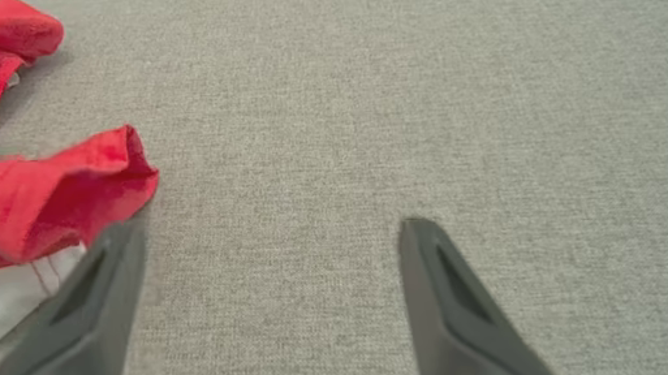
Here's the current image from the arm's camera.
Operator: what's the real distance the surface at column 473, row 142 to the surface at column 12, row 16
[mm] A rough figure will do.
Robot: Measured point to point, the surface at column 473, row 142 and the surface at column 12, row 16 are 210 mm apart.
Operator: what's the real distance the surface at column 603, row 232 to the surface at column 529, row 50
[mm] A rough figure will do.
Robot: Measured point to point, the surface at column 603, row 232 and the surface at column 529, row 50 are 111 mm apart.
Operator: what's the real distance the surface at column 8, row 83 to the surface at column 168, row 184
[mm] A rough figure will do.
Robot: Measured point to point, the surface at column 8, row 83 and the surface at column 168, row 184 are 116 mm apart.
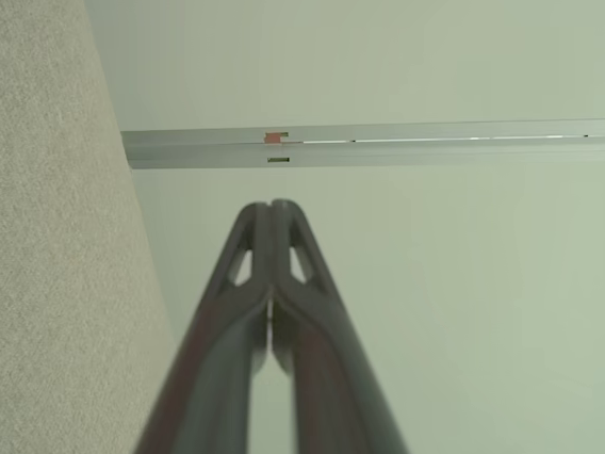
Operator: what's the real distance the surface at column 343, row 179 to the surface at column 55, row 231
[mm] A rough figure will do.
Robot: Measured point to point, the surface at column 343, row 179 and the surface at column 55, row 231 are 601 mm apart.
Operator: what's the real distance the surface at column 339, row 71 to the surface at column 450, row 399
[mm] A rough figure will do.
Robot: Measured point to point, the surface at column 339, row 71 and the surface at column 450, row 399 are 801 mm apart.
Operator: what's the real distance the surface at column 525, row 120 to the surface at column 330, row 39
[mm] A rough figure will do.
Robot: Measured point to point, the surface at column 525, row 120 and the surface at column 330, row 39 are 315 mm apart.
